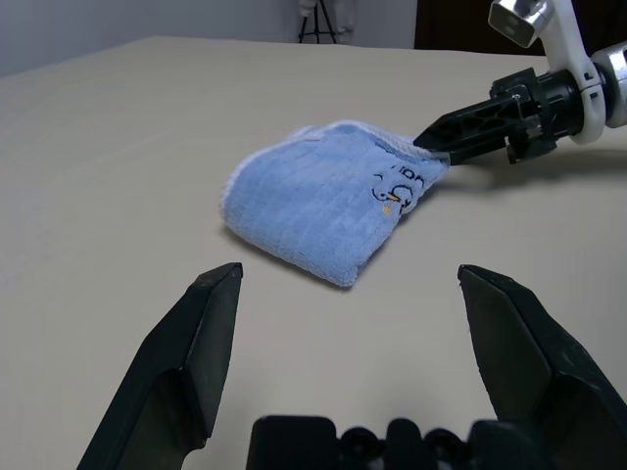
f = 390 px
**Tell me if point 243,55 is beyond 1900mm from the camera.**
no

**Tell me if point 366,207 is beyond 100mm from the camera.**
yes

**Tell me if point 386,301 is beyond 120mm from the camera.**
yes

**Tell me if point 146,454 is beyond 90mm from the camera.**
no

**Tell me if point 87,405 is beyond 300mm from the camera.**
no

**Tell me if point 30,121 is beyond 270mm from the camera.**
yes

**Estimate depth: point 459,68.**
around 620mm

